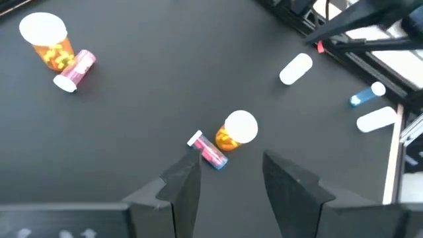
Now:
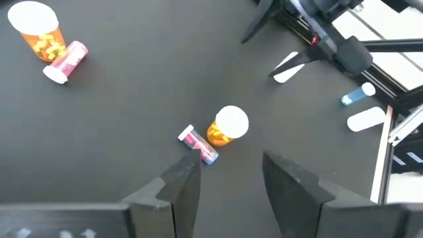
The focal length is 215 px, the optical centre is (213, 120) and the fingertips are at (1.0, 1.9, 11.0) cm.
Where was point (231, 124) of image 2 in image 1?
[240, 128]
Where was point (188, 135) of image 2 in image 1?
[196, 141]
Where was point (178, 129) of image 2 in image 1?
[186, 135]
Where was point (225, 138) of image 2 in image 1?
[234, 142]
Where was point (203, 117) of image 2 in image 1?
[212, 122]
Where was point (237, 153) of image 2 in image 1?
[246, 158]
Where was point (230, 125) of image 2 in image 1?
[240, 129]
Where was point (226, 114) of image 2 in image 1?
[235, 118]
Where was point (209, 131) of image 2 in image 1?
[217, 136]
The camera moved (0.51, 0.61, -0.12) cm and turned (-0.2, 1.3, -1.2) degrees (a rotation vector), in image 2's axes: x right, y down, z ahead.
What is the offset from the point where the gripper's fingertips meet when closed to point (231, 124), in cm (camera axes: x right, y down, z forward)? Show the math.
Same point in image 1: (240, 128)
Lens distortion: small
With the camera's turn undone = (240, 128) rotated by (0.2, -1.3, 1.2) degrees = (235, 128)
Shift in x = 235 - 231 = 4 px, too small to triangulate
Depth by eye ≈ 29.2 cm
Right of the camera ≈ 2.4 cm
Down from the camera ≈ 0.4 cm
From the fingertips = (right, down, depth) - fingertips = (2.4, 0.4, 29.2) - (1.0, 1.9, 11.0) = (1.4, -1.5, 18.2) cm
Would closing now pinch that exact spot? no
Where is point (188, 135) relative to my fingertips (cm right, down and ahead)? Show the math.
Same point in image 1: (196, 141)
Lens distortion: small
With the camera's turn undone = (196, 141) rotated by (0.2, -1.3, 1.2) degrees = (191, 140)
Shift in y = 140 - 135 = 5 px, too small to triangulate
Depth by eye ≈ 31.4 cm
Right of the camera = (x - centre x) · depth / focal length = (188 - 213) · 31.4 / 215 = -3.7 cm
Down from the camera = (y - centre y) · depth / focal length = (135 - 120) · 31.4 / 215 = 2.2 cm
From the fingertips = (right, down, depth) - fingertips = (-3.7, 2.2, 31.4) - (1.0, 1.9, 11.0) = (-4.7, 0.3, 20.4) cm
Would closing now pinch that exact spot? no
